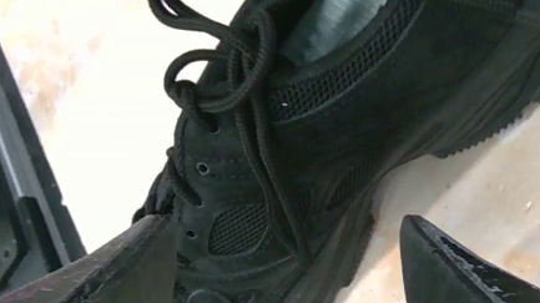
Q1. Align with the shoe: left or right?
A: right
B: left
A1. A

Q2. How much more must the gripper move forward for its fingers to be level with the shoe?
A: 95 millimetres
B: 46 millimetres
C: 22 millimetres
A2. B

